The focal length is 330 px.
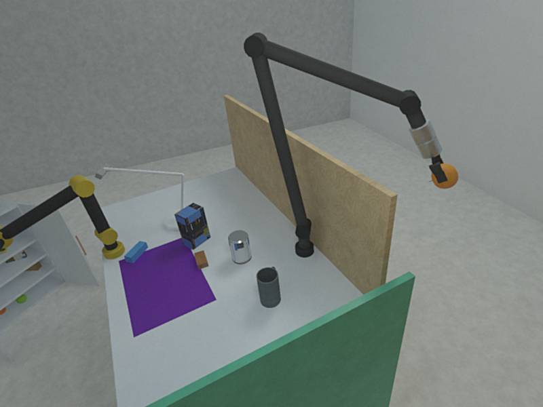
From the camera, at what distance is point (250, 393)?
0.74 metres

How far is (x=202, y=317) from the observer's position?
3.431ft

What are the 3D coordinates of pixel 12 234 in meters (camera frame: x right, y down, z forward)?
(-0.944, 0.113, 1.209)

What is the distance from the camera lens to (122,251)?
4.389 feet

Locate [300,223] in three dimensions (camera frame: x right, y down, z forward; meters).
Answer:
(0.101, 0.070, 1.159)

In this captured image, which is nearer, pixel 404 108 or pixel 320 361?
pixel 320 361

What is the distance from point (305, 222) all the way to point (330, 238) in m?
0.10

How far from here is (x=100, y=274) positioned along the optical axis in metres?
2.54

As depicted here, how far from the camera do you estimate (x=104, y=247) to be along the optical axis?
1.34 m

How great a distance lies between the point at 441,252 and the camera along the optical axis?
2.40 metres

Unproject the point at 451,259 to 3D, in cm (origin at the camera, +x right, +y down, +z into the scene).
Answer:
(126.6, 39.3, 232.9)

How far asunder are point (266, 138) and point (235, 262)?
520 mm

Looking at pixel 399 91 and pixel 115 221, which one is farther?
pixel 115 221

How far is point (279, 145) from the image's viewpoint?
1009 mm

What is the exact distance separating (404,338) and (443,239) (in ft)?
3.24

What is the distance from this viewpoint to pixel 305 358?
2.543 feet

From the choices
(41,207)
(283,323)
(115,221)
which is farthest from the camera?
(115,221)

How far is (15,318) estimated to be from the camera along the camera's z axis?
2.23 metres

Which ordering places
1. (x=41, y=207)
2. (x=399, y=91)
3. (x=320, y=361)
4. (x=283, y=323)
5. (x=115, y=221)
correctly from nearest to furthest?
1. (x=320, y=361)
2. (x=399, y=91)
3. (x=283, y=323)
4. (x=41, y=207)
5. (x=115, y=221)

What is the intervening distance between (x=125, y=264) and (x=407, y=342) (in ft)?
5.01

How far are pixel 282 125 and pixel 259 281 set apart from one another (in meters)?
0.47

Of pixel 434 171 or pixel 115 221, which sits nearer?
pixel 434 171

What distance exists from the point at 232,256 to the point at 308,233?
294 millimetres
